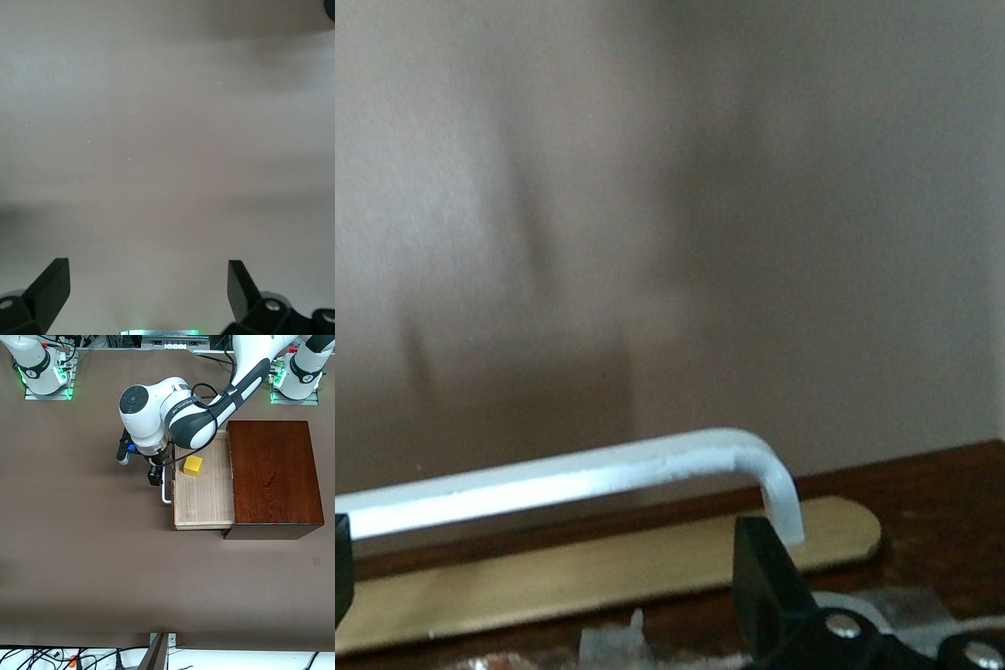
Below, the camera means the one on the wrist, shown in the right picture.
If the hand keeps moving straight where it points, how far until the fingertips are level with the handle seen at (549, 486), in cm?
0.9 centimeters.
